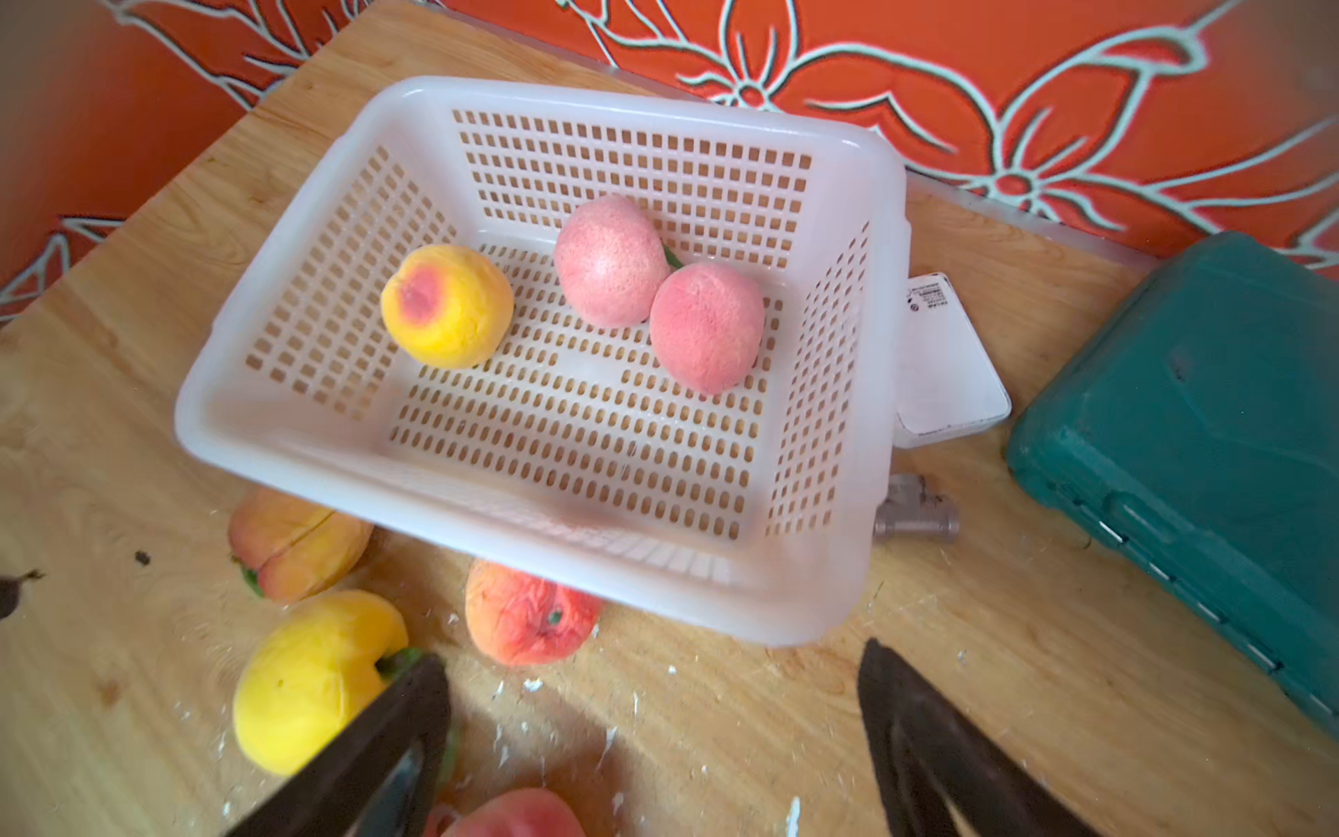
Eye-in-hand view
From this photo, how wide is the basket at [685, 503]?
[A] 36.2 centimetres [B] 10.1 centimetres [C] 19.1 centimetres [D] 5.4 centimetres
A
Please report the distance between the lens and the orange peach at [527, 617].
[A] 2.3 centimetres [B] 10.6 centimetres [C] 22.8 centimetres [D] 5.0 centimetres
C
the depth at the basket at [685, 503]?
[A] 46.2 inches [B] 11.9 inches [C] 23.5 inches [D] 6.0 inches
B
